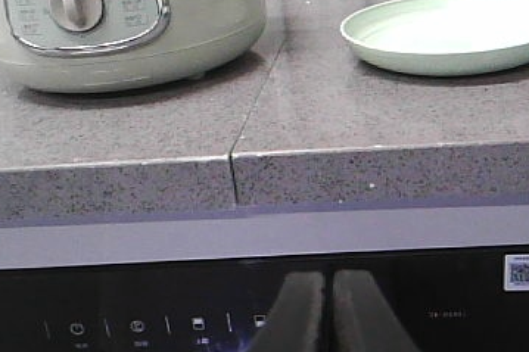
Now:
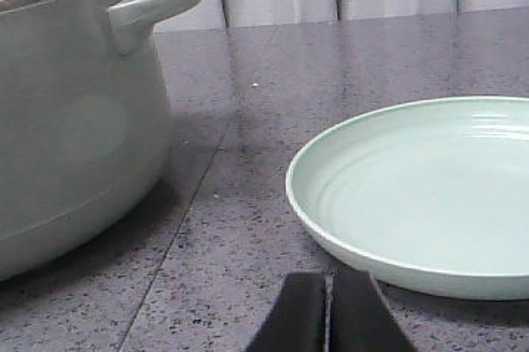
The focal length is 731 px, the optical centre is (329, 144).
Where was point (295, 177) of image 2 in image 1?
[346, 28]
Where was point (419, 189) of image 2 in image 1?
[420, 39]
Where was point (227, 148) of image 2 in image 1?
[295, 30]
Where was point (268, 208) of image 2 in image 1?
[327, 54]
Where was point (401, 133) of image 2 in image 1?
[410, 14]
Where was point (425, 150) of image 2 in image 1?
[424, 23]
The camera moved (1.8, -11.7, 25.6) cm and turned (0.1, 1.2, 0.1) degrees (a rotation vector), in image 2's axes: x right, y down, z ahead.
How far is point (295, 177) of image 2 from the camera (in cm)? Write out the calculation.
In image 1: (346, 28)
Lens distortion: small
With the camera's turn undone = (346, 28) rotated by (-0.1, -1.2, -0.1) degrees = (330, 29)
Disparity in y = 29 − 177 = -148 px
Pixels from centre = 29 − 144 = -115 px
Depth = (focal length × move down − pixels from centre × move ahead) ÷ disparity = (731 × (-11.7) − (-115) × 25.6) ÷ (-148) = (-8552.7 − (-2944)) ÷ (-148) = -5608.7 ÷ (-148) = 37.9 cm
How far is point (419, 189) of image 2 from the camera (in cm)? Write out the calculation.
In image 1: (420, 39)
Lens distortion: small
With the camera's turn undone = (420, 39) rotated by (-0.1, -1.2, -0.1) degrees = (404, 40)
Disparity in y = 40 − 189 = -149 px
Pixels from centre = 40 − 144 = -104 px
Depth = (focal length × move down − pixels from centre × move ahead) ÷ disparity = (731 × (-11.7) − (-104) × 25.6) ÷ (-149) = (-8552.7 − (-2662.4)) ÷ (-149) = -5890.3 ÷ (-149) = 39.5 cm
